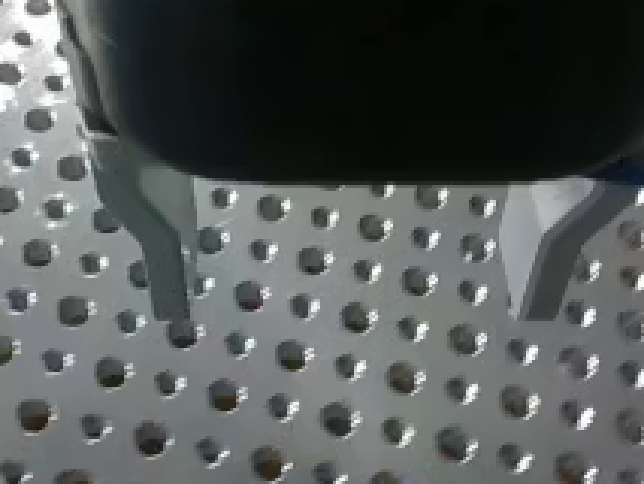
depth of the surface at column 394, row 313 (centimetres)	23.8
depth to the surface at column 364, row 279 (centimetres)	24.7
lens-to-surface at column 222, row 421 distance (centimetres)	21.8
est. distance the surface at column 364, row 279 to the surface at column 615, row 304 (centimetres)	6.6
